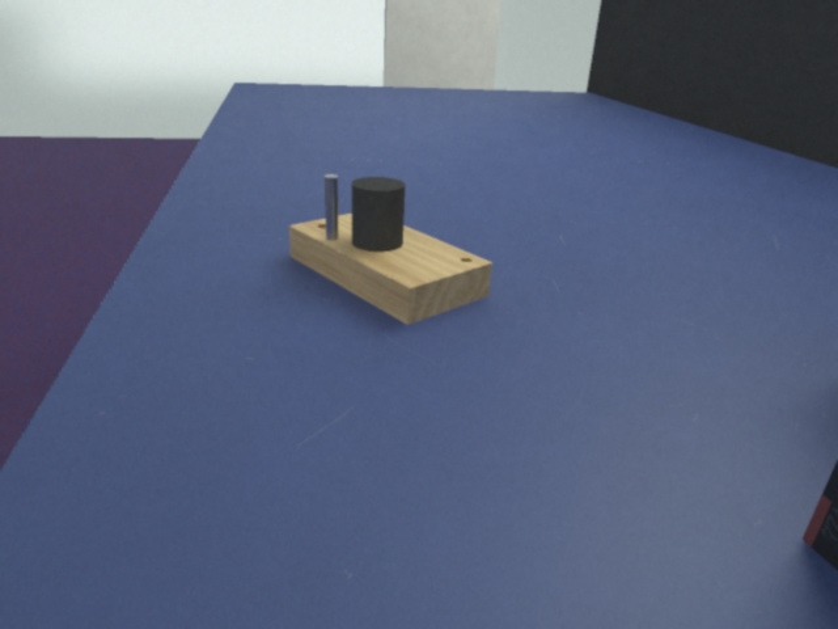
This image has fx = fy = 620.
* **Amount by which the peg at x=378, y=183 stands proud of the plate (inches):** 1.6
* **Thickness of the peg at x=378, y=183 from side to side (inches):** 1.4
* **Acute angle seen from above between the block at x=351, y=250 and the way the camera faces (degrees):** 43
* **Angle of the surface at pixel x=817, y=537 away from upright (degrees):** 0
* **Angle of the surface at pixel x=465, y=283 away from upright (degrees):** 0
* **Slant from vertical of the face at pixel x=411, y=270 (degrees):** 90
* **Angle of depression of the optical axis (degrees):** 27
